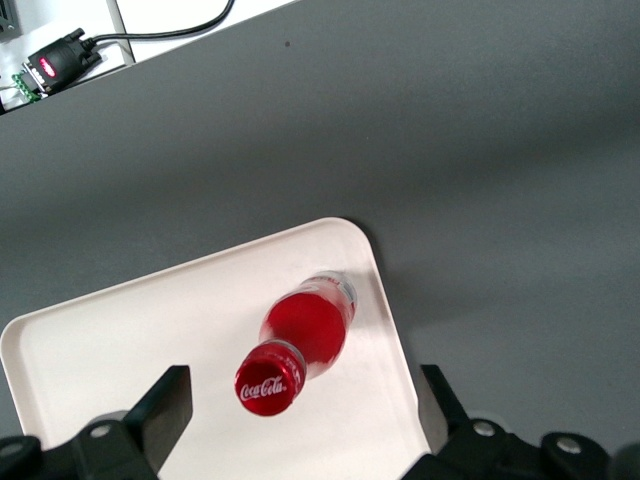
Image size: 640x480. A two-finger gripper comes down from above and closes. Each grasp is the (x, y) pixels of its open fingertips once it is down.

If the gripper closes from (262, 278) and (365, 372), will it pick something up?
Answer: No

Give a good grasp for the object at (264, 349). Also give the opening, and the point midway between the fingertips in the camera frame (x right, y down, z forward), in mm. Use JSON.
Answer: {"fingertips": [[242, 332], [322, 391]], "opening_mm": 51, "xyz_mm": [-22, 62, 199]}

